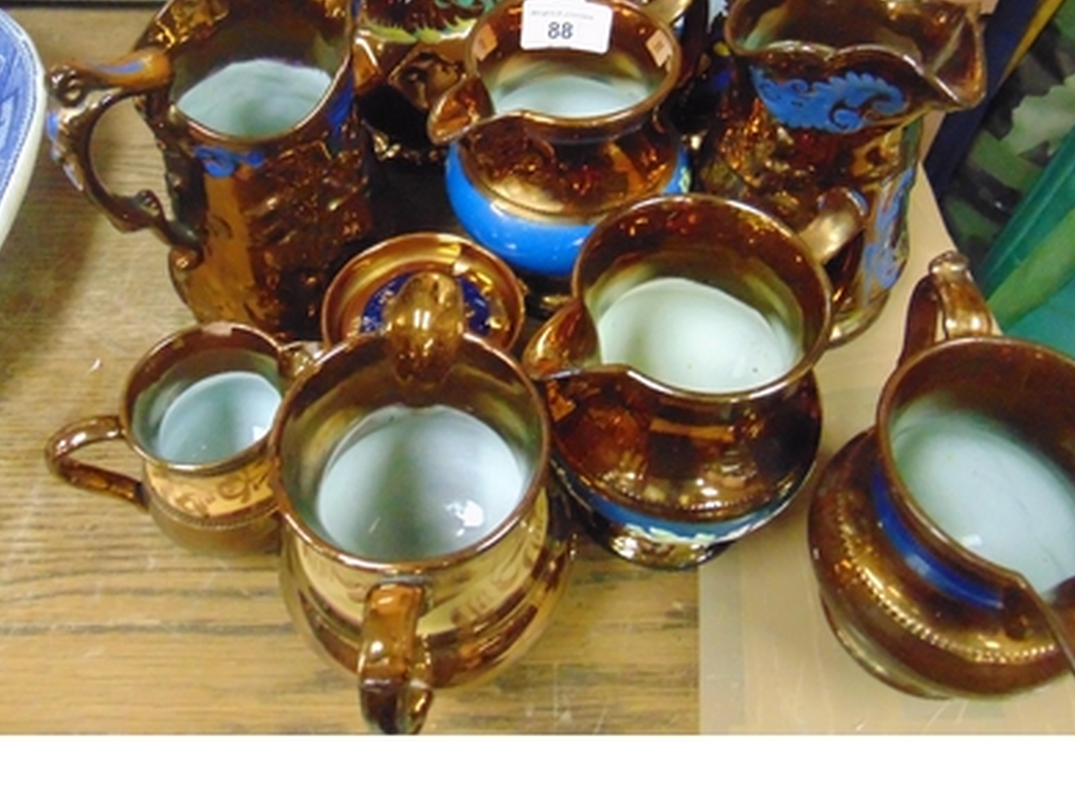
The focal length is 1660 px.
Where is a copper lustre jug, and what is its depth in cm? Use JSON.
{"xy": [990, 513], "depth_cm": 55.3}
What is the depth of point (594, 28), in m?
0.636
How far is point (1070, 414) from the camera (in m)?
0.530
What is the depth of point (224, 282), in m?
0.619
